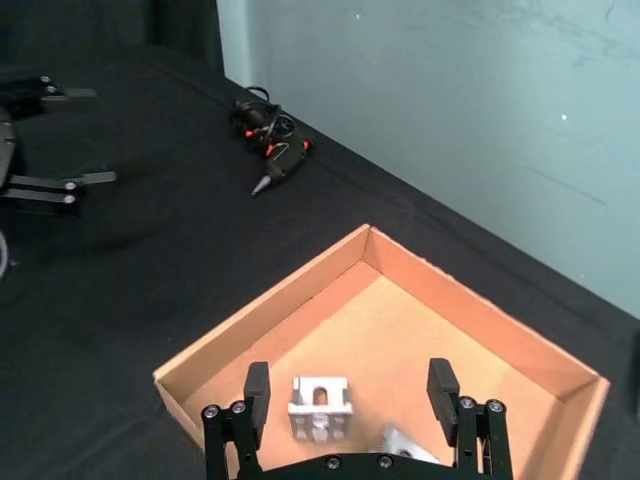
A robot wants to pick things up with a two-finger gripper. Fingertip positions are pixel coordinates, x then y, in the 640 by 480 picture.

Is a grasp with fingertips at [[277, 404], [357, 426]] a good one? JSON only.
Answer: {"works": true}

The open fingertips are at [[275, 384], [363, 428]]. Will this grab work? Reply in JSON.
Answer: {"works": true}

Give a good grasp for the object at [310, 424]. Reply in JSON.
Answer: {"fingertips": [[270, 404], [366, 413]]}

